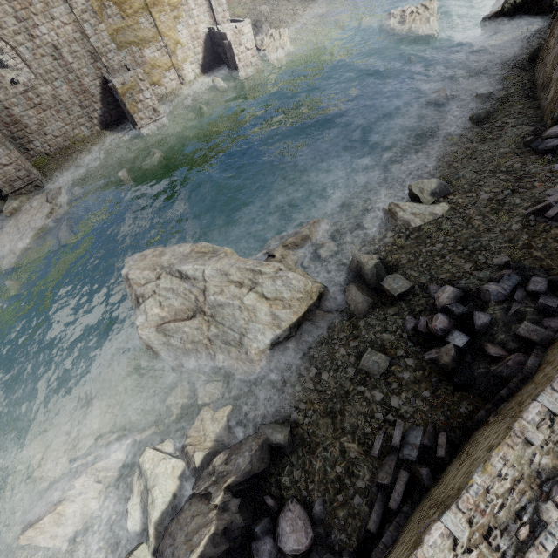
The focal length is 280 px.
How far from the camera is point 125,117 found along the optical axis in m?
22.6

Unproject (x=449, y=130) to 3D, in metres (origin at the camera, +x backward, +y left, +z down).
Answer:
(-12.99, -7.94, -6.92)

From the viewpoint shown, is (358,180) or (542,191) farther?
(358,180)

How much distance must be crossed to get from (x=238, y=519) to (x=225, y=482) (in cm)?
74

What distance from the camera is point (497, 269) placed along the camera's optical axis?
7.34 metres

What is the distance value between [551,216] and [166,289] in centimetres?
1146

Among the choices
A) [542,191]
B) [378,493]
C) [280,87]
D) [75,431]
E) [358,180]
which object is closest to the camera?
[378,493]

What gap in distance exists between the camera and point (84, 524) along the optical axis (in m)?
8.19

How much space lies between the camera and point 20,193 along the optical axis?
1902 centimetres

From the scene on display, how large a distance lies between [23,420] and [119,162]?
55.1ft

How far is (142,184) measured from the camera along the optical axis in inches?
740

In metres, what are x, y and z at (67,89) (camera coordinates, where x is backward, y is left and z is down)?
(-19.77, 14.98, -13.43)

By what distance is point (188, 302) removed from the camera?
945 centimetres

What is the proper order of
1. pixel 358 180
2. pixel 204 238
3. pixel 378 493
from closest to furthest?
pixel 378 493, pixel 358 180, pixel 204 238

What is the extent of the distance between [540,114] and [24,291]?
25.9 m

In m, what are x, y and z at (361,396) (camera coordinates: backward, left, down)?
(-7.09, -2.09, 2.98)

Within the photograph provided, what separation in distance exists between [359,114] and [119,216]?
16526 mm

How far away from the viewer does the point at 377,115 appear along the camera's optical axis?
17047 mm

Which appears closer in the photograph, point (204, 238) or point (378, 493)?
point (378, 493)

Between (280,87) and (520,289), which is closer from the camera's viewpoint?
(520,289)

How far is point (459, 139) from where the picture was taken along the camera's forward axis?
12164 millimetres

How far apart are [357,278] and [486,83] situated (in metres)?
13.5

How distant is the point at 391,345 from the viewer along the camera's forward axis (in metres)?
7.56
